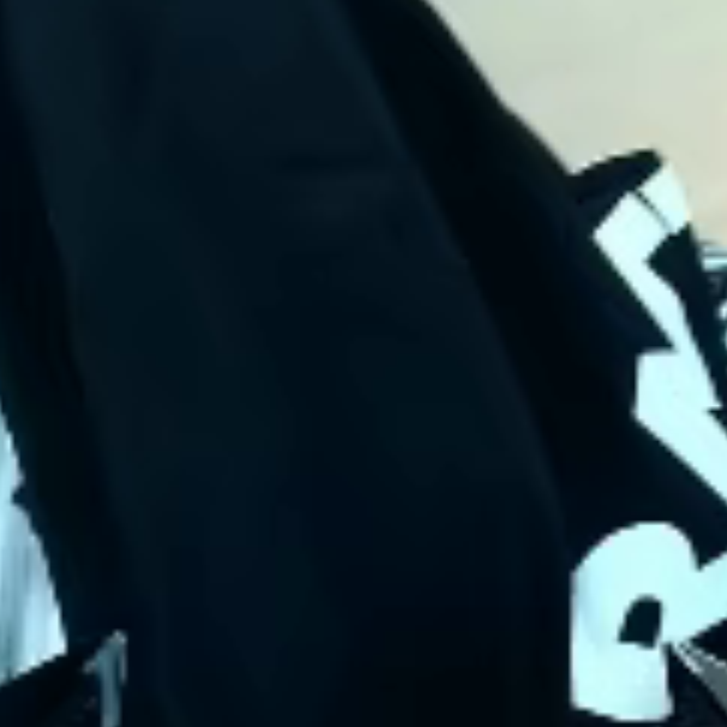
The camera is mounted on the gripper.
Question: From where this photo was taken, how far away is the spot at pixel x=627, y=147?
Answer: 60.1 cm

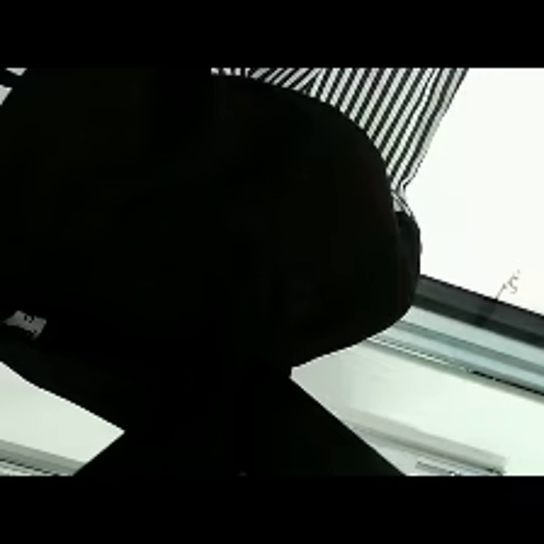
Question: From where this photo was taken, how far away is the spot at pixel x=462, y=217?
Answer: 42.3 cm

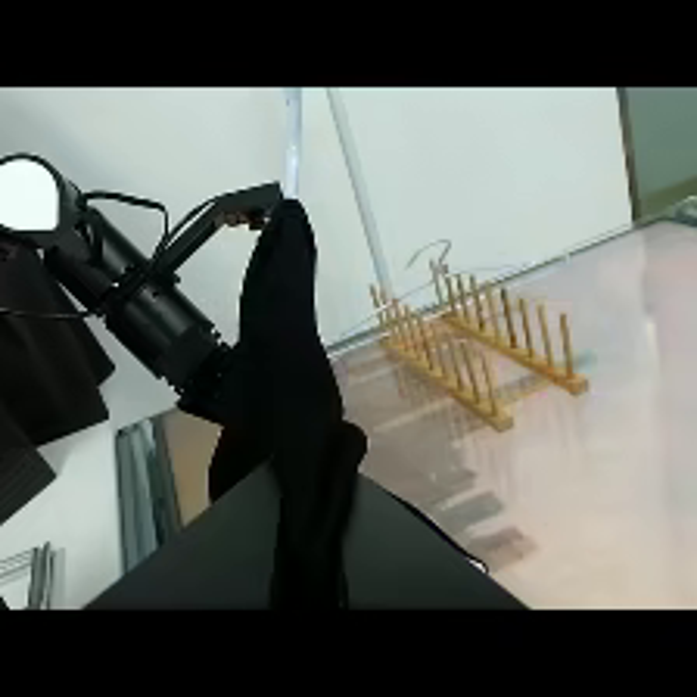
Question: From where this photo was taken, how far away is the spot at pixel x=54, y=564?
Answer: 84.6 cm

